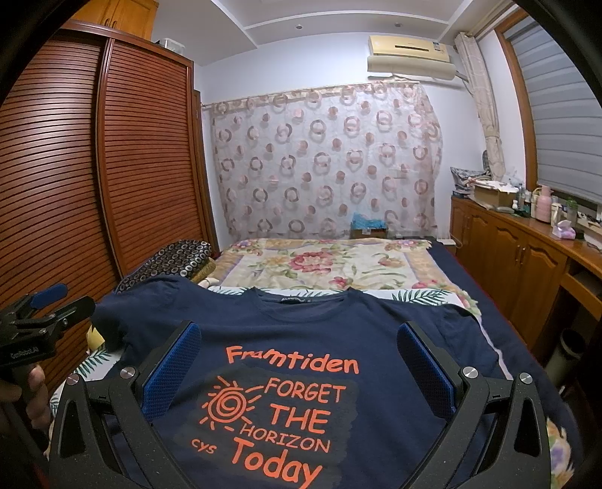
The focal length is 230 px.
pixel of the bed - (331,263)
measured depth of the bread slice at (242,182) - No bread slice visible.
